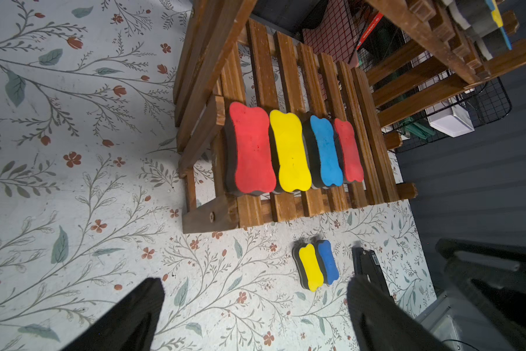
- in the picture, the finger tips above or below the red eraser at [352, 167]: Below.
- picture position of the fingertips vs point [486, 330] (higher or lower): Higher.
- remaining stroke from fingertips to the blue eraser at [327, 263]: 18.8 centimetres.
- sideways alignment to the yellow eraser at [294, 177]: Right 3.6 centimetres.
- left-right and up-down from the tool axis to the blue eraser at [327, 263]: Right 13.7 centimetres, then down 20.7 centimetres.
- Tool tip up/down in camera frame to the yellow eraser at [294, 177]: Up.
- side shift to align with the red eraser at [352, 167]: Right 10.7 centimetres.
